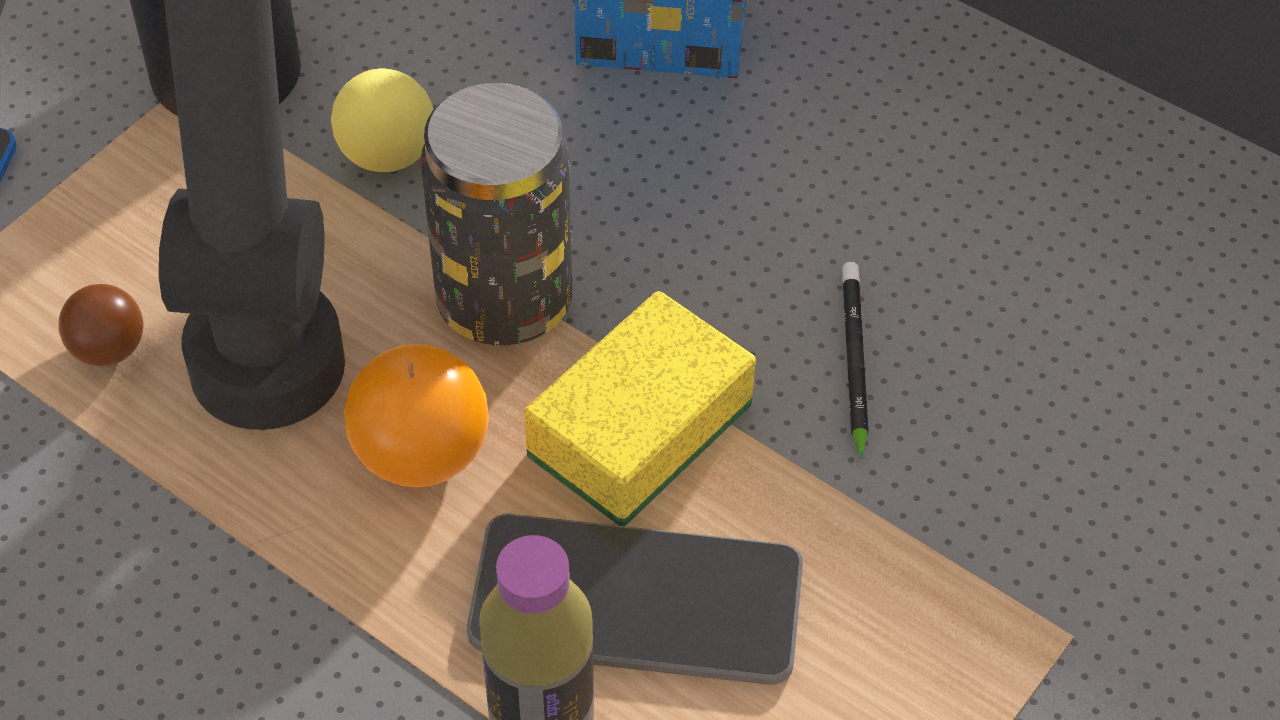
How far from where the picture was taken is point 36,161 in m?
1.214

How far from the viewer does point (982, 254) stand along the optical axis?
1179mm

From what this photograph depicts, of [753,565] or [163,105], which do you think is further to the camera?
[163,105]

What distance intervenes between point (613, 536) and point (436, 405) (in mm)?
108

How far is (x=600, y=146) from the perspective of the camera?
1224mm

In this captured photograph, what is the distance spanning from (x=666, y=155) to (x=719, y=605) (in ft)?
0.983

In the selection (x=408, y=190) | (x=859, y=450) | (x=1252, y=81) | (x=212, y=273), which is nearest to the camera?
(x=212, y=273)

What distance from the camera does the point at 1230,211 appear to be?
1.199 m

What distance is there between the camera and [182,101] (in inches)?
38.43

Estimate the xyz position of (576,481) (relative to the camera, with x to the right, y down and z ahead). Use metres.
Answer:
(-0.032, 0.060, 1.071)

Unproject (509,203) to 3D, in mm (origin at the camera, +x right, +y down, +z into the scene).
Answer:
(-63, -76, 1045)

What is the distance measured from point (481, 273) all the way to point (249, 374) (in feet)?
0.416

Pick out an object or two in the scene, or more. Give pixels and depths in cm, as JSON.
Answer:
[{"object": "sponge", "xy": [639, 407], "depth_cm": 106.4}, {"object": "bottle", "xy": [537, 637], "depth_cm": 90.0}]

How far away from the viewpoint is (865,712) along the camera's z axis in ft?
3.315

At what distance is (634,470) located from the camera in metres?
1.042

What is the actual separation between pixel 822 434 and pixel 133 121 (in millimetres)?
440

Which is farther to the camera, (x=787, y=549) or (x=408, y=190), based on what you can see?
(x=408, y=190)

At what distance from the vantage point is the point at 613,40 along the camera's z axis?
4.076ft
